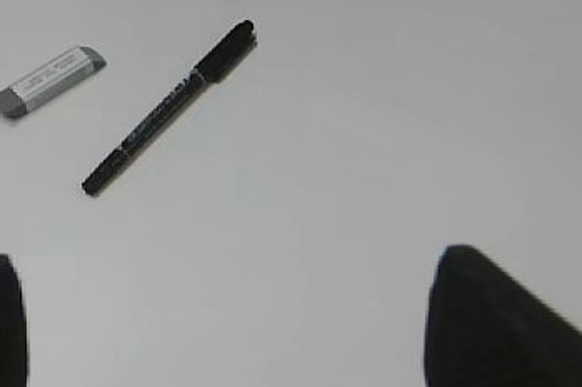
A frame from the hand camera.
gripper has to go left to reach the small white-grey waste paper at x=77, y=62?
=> yes
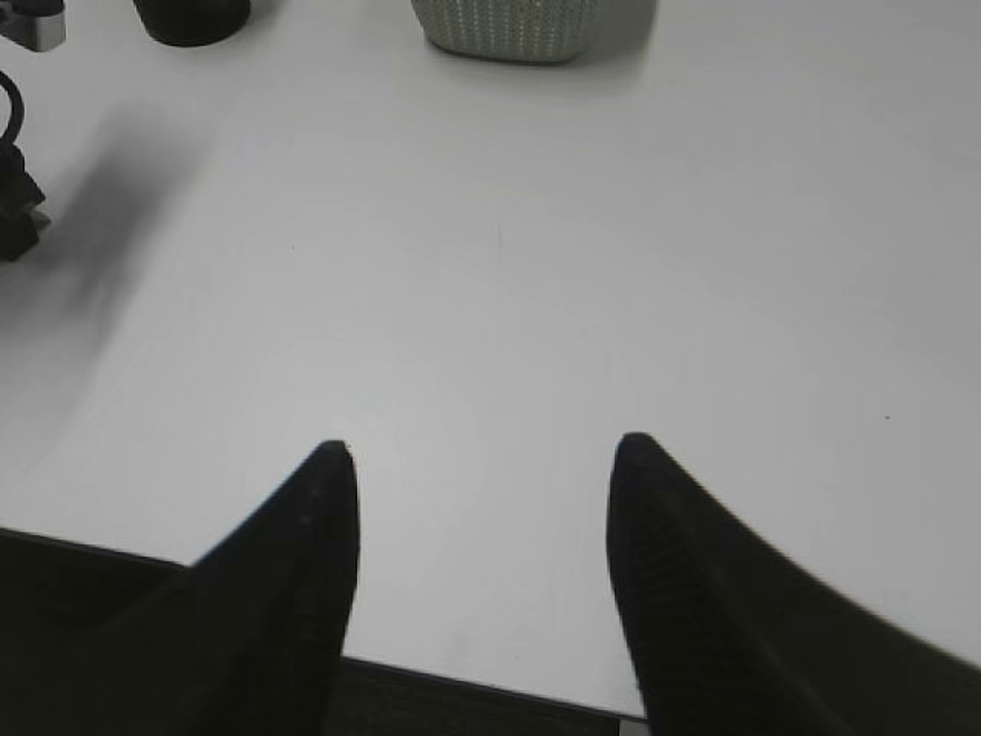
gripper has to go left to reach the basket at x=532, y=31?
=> no
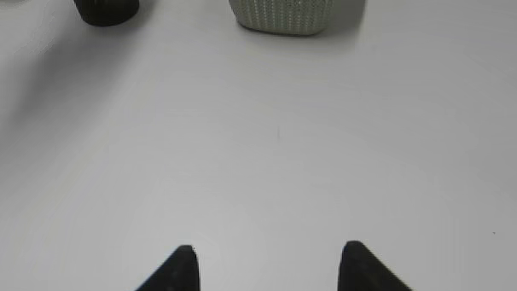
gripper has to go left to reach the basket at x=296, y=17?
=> no
